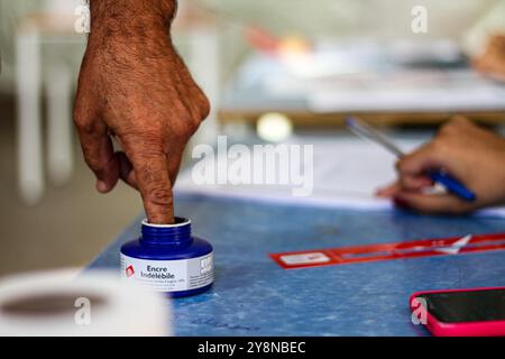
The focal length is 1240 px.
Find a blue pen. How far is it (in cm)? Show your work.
Location: (397, 152)
Edges: (346, 119), (475, 199)
Apparent span = sqrt((475 - 346)^2 + (199 - 119)^2) = 152 px
Real span ≈ 13.5 cm
Distance = focal length * real span / apparent span = 1240 * 13.5 / 152 = 110.1 cm
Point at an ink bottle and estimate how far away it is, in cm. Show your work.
Location: (168, 259)
Edges: (121, 249), (213, 269)
Apparent span = sqrt((213 - 121)^2 + (269 - 249)^2) = 94 px
Real span ≈ 6.2 cm
Distance = focal length * real span / apparent span = 1240 * 6.2 / 94 = 81.8 cm
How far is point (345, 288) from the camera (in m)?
0.841
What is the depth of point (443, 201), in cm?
108.2
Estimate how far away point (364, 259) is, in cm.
92.4
